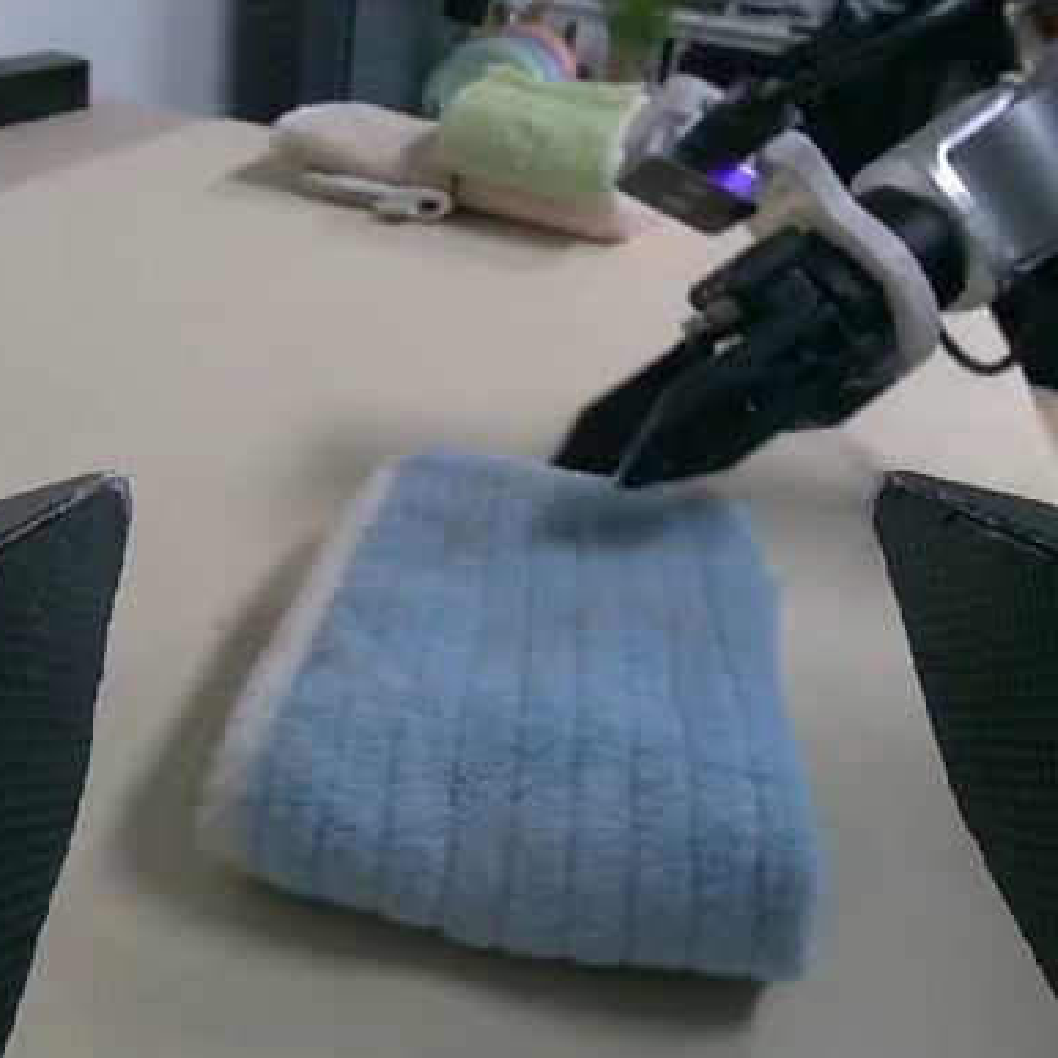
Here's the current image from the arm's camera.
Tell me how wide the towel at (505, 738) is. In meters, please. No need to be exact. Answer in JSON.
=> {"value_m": 0.12}
